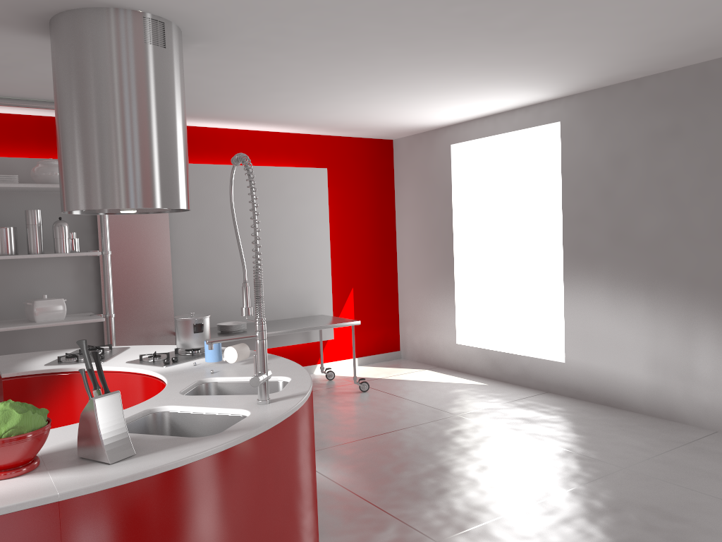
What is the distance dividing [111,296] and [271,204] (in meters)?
1.82

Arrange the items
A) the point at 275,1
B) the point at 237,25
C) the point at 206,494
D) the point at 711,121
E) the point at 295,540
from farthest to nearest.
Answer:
the point at 711,121
the point at 237,25
the point at 275,1
the point at 295,540
the point at 206,494

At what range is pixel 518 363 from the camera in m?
5.95

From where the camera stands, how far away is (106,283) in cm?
504

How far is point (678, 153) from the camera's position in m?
4.55

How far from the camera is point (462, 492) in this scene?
3.55 m

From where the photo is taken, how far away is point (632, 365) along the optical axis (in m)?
4.96

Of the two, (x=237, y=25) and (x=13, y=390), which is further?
(x=237, y=25)

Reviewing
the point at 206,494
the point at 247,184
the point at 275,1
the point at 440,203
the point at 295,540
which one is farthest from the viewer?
the point at 440,203

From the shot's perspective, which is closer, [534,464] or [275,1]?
[275,1]

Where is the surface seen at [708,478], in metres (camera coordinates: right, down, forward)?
(2.01, 1.20, 3.62)

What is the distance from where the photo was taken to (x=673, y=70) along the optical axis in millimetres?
4538

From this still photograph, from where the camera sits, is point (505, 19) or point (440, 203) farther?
point (440, 203)

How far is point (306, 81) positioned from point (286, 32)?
3.56 feet

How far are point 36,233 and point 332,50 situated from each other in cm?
261

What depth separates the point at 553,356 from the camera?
5.78 meters

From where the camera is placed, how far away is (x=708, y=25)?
3.56m

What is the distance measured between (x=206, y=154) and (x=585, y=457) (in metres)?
4.32

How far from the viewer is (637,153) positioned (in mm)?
4818

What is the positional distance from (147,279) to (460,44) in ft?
10.9

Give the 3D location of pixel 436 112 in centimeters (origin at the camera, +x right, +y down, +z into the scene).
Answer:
(70, -147, 582)

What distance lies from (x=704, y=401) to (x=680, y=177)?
1627 mm

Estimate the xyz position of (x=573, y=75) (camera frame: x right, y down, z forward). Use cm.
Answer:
(156, -144, 460)
